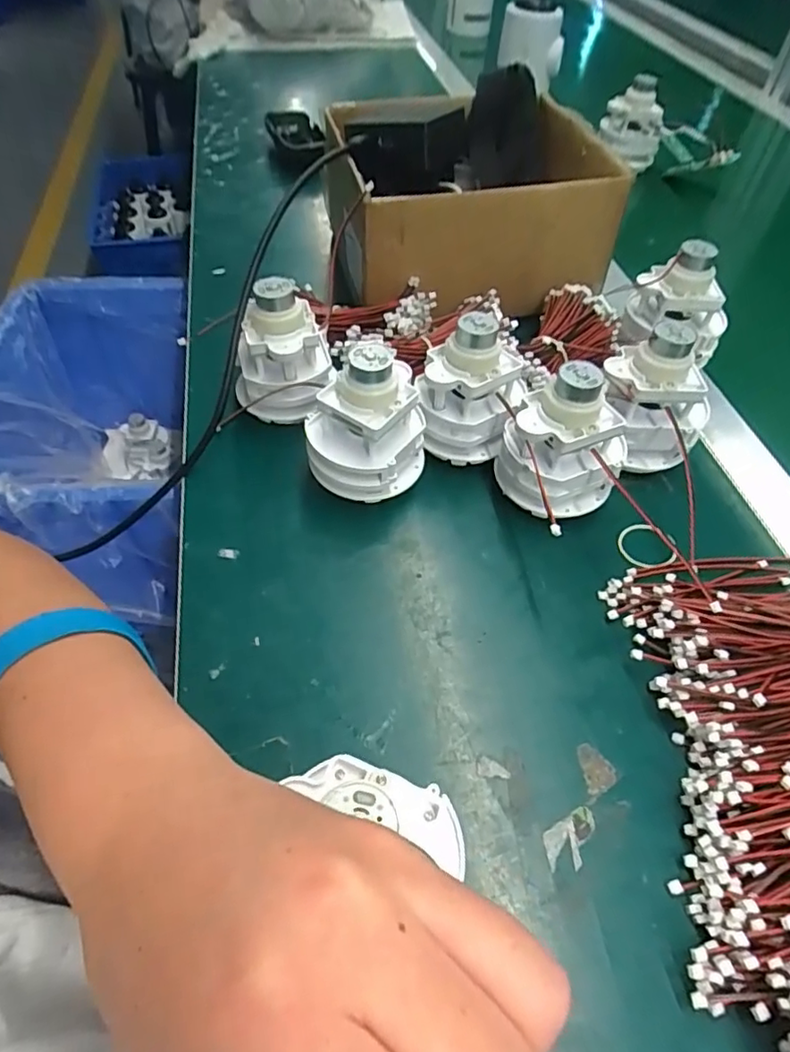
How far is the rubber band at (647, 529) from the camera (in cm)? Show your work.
Opposite edges: (627, 526), (661, 565)
Real size ≈ 3.0 cm
Apparent size = √((661 - 627)² + (565 - 526)²) = 52 px
Focal length ≈ 580 px
Depth = focal length · real size / apparent size = 580 · 3.0 / 52 = 33.5 cm
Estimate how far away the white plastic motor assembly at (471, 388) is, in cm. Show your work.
Opposite edges: (471, 311), (471, 465)
Real size ≈ 9.5 cm
Apparent size = 465 - 311 = 154 px
Depth = focal length · real size / apparent size = 580 · 9.5 / 154 = 35.8 cm
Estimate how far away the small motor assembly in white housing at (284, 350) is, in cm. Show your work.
Opposite edges: (292, 279), (274, 424)
Real size ≈ 9.6 cm
Apparent size = √((292 - 274)² + (424 - 279)²) = 146 px
Depth = focal length · real size / apparent size = 580 · 9.6 / 146 = 38.1 cm
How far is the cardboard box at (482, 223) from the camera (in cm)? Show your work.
Opposite edges: (325, 193), (630, 193)
Real size ≈ 25.1 cm
Apparent size = 630 - 325 = 305 px
Depth = focal length · real size / apparent size = 580 · 25.1 / 305 = 47.7 cm
